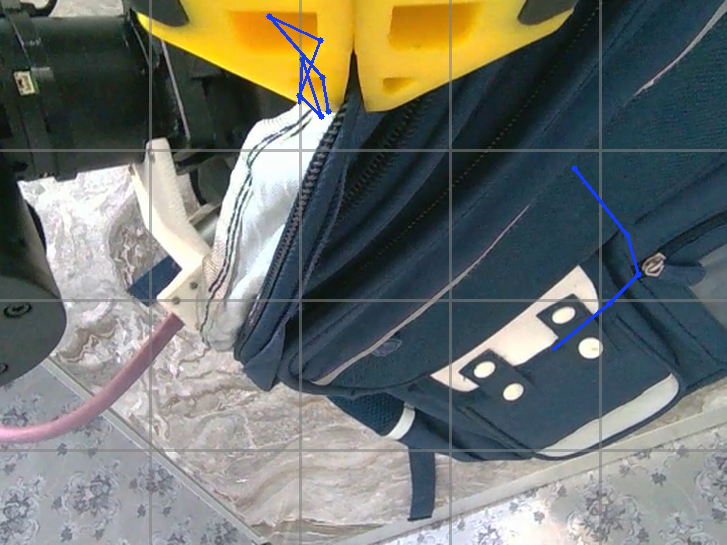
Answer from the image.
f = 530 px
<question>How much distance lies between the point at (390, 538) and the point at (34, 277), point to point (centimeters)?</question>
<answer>57.8 cm.</answer>
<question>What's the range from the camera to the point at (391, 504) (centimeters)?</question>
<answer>56.7 cm.</answer>
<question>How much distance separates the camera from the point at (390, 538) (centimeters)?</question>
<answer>60.0 cm.</answer>
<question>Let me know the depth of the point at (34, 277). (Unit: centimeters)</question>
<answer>12.2 cm.</answer>
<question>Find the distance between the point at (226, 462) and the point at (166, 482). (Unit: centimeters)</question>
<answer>13.0 cm.</answer>
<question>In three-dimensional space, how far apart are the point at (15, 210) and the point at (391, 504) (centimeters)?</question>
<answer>52.1 cm.</answer>
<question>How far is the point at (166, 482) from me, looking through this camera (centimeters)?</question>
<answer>64.8 cm.</answer>
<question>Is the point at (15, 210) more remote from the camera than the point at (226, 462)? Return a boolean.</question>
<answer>False</answer>
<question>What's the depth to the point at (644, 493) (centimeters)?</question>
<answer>45.4 cm.</answer>
